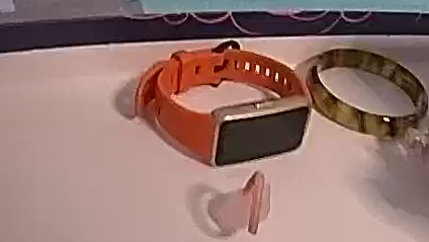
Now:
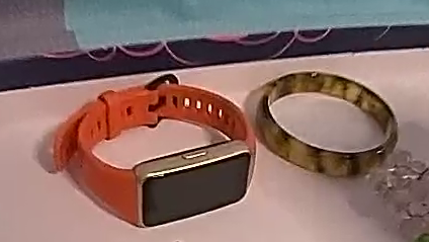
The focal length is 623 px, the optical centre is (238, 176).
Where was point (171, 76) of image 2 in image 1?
[234, 43]
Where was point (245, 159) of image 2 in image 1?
[304, 112]
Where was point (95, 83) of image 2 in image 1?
[168, 44]
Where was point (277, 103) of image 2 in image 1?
[324, 73]
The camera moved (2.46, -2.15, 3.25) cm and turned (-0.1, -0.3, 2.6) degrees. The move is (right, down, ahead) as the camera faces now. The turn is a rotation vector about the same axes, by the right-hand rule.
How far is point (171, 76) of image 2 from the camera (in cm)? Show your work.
In image 1: (234, 43)
Lens distortion: small
With the camera's turn undone = (234, 43) rotated by (0.1, 0.3, -2.6) degrees = (231, 42)
Disparity in x = 231 - 171 = 60 px
Pixels from centre = 231 - 238 = -7 px
Depth = (focal length * move right - pixels from centre * move ahead) / disparity = (623 * 2.46 - (-7) * 3.25) / 60 = (1532.58 - (-22.75)) / 60 = 1555.33 / 60 = 25.9 cm
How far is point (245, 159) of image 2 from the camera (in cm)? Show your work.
In image 1: (304, 112)
Lens distortion: small
With the camera's turn undone = (304, 112) rotated by (0.1, 0.3, -2.6) degrees = (304, 108)
Disparity in x = 304 - 245 = 59 px
Pixels from centre = 304 - 238 = 66 px
Depth = (focal length * move right - pixels from centre * move ahead) / disparity = (623 * 2.46 - 66 * 3.25) / 59 = (1532.58 - 214.5) / 59 = 1318.08 / 59 = 22.3 cm
